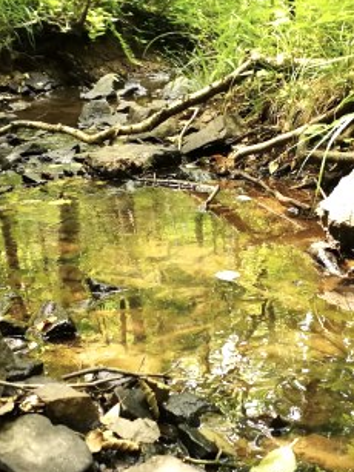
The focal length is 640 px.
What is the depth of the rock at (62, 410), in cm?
219.7
